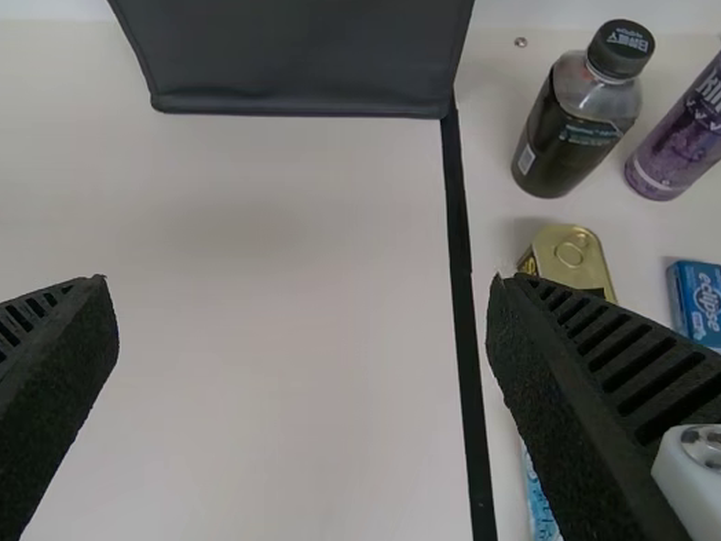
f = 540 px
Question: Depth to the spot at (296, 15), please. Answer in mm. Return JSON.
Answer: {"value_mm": 427}

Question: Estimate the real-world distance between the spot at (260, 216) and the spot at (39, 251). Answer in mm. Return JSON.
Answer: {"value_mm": 198}

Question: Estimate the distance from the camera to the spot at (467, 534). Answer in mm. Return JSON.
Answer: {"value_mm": 397}

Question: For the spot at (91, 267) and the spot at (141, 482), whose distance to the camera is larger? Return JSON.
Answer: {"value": "spot at (91, 267)"}

